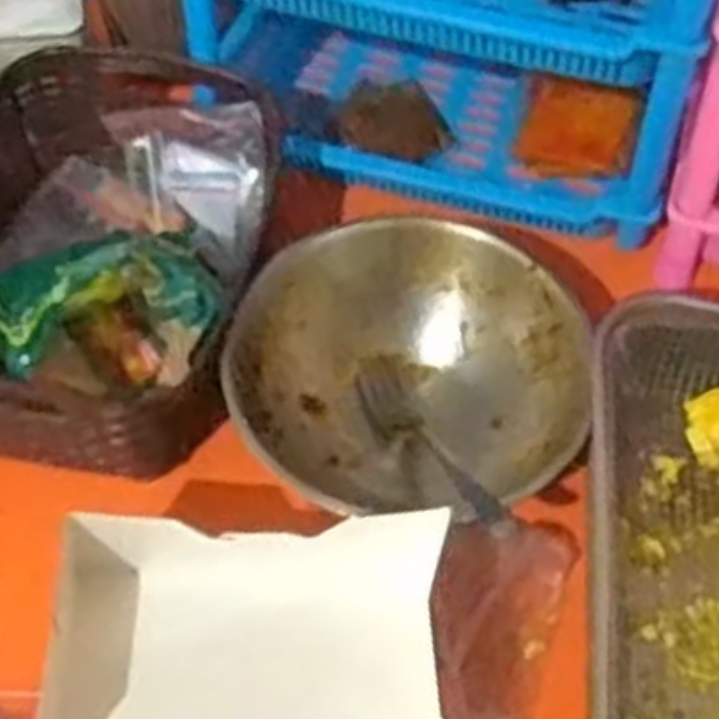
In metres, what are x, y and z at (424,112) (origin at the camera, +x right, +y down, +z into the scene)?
(0.046, -0.173, 0.896)

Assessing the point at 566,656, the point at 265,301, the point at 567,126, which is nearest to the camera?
the point at 566,656

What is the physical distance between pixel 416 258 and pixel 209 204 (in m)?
0.147

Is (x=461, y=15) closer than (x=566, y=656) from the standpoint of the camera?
No

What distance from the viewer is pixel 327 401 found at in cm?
75.3

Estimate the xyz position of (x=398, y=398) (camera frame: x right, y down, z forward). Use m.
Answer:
(0.023, 0.022, 0.760)

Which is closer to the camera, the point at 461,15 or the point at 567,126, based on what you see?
the point at 461,15

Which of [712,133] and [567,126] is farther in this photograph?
[567,126]

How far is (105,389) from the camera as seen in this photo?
0.746 metres

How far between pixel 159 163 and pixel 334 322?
171 mm

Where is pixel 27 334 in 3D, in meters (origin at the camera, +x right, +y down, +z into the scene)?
(-0.165, -0.013, 0.664)

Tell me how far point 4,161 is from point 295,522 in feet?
0.943

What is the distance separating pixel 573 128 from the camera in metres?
0.859

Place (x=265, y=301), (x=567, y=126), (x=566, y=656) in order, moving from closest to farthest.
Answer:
(x=566, y=656) < (x=265, y=301) < (x=567, y=126)

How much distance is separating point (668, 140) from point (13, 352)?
1.240 ft

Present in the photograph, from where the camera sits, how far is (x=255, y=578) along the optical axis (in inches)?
24.56

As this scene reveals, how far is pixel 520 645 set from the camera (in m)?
0.665

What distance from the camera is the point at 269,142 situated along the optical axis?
2.631 ft

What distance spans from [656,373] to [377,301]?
16.6 cm

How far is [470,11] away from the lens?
0.754 m

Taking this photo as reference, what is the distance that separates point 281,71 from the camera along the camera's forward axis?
928 millimetres

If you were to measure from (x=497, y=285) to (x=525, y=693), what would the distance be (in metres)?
0.231

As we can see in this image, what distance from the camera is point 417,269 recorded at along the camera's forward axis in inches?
29.99
